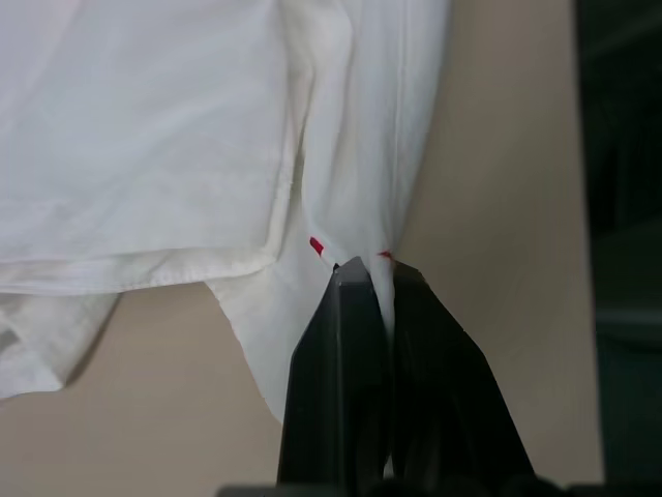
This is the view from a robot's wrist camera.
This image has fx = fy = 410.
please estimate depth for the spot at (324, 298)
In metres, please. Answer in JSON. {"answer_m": 0.073}
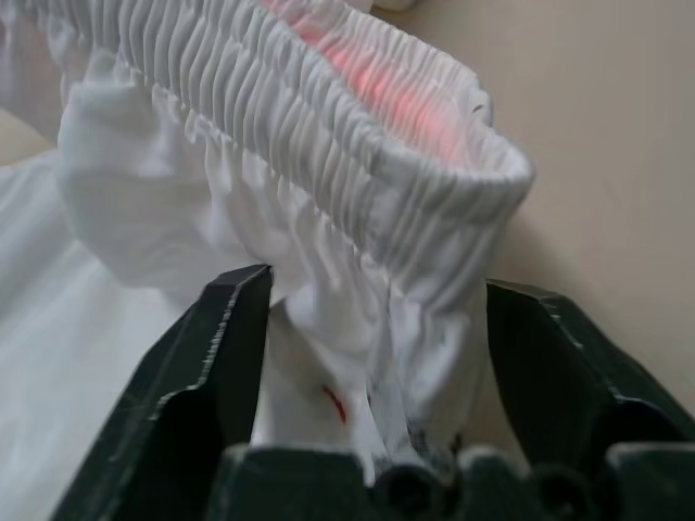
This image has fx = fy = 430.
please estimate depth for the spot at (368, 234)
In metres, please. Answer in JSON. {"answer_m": 0.071}
